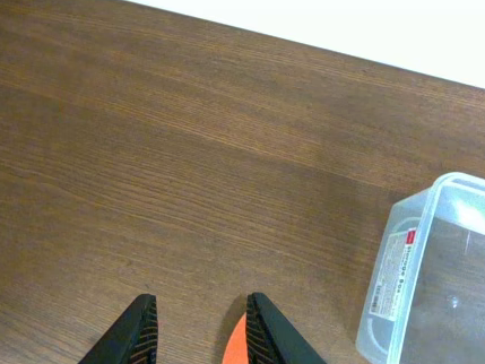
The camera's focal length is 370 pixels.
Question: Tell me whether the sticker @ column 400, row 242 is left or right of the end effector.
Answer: right

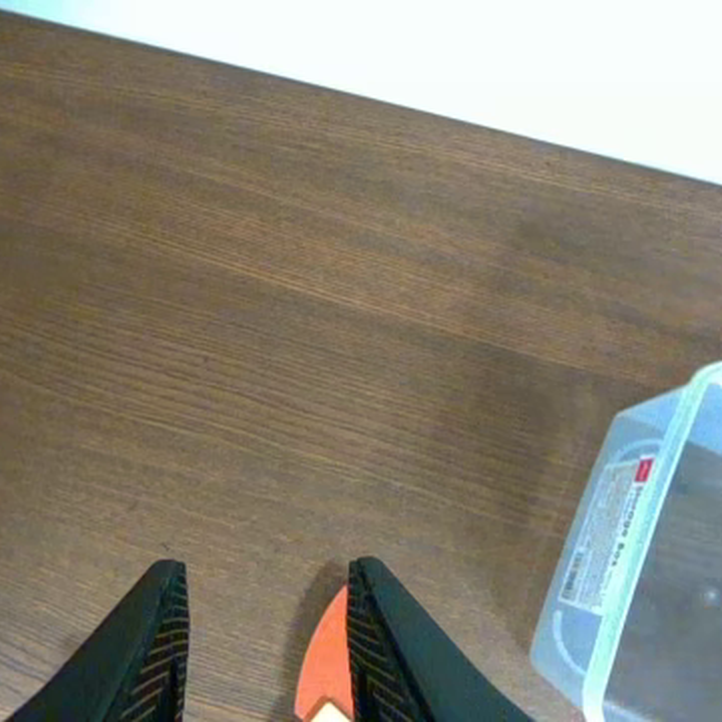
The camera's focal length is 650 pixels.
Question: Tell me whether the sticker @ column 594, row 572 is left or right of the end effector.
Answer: right

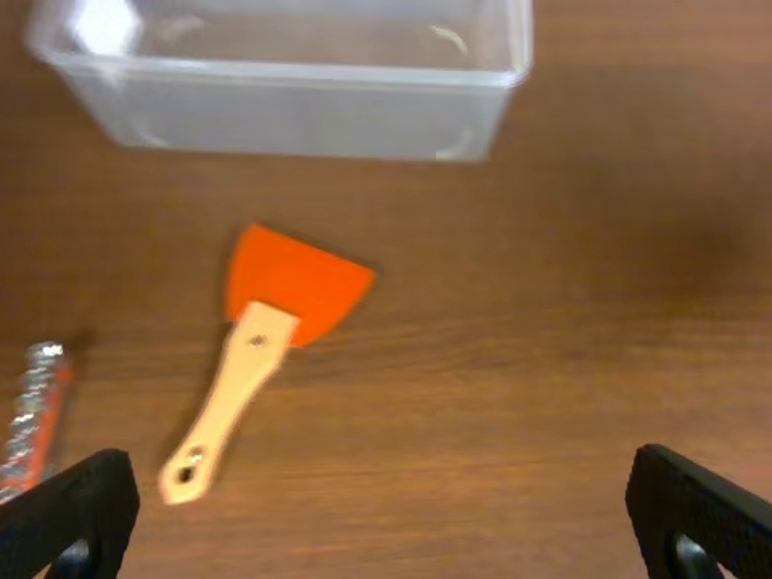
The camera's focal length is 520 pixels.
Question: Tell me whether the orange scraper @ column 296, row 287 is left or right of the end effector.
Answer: left

